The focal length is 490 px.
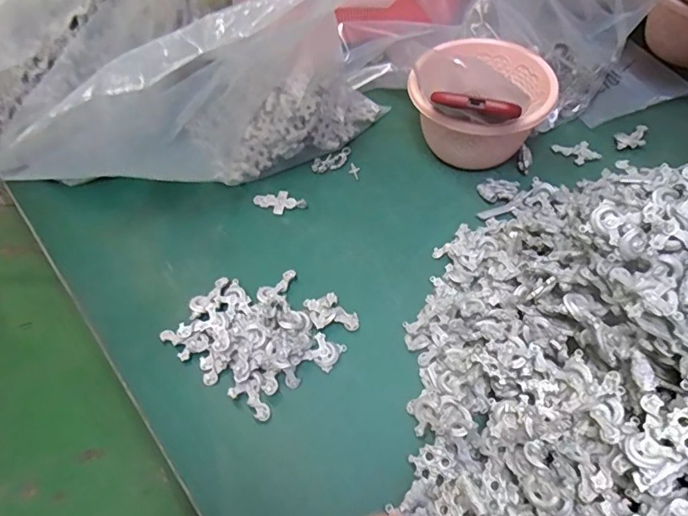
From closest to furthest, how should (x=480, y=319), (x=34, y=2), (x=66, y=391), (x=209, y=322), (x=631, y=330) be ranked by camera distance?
1. (x=631, y=330)
2. (x=480, y=319)
3. (x=209, y=322)
4. (x=34, y=2)
5. (x=66, y=391)

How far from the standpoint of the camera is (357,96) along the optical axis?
62.6 cm

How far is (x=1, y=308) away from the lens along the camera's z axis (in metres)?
1.326

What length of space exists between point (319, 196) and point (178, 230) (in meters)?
0.154

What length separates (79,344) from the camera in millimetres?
1235

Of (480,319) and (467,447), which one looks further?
(480,319)

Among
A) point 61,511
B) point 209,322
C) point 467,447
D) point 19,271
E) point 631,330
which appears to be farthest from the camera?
point 19,271

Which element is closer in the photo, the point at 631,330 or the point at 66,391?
the point at 631,330

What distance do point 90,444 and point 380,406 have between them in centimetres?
97.3

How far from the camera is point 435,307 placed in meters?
0.429

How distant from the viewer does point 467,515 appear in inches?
12.85

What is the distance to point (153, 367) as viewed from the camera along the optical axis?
0.437m

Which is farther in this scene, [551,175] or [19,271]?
[19,271]

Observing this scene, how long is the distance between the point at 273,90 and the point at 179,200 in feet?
0.529

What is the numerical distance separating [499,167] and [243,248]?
0.972ft

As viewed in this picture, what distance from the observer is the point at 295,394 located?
1.370 feet

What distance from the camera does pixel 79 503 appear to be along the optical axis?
1.052 metres

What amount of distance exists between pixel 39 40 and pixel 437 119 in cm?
40.9

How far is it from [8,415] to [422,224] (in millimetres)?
1187

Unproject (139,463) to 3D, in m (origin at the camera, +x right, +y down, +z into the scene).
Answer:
(-0.433, 0.434, 1.049)

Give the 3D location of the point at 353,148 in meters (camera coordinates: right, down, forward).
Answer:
(0.012, -0.130, 0.580)

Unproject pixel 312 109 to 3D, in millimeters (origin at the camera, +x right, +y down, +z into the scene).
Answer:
(-35, -164, 544)

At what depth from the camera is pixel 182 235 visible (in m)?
0.520
